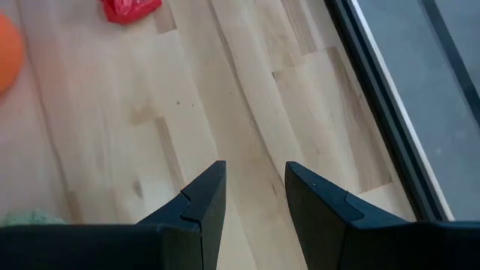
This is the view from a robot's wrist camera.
Say whether the arm needs to shift left or right to align with the red candy packet. left
Along the approach direction, how far is the red candy packet past the fingertips? (in m) 0.199 metres
Along the gripper frame's vertical axis, how far is the red candy packet from where the gripper points? (in m) up: 0.088 metres
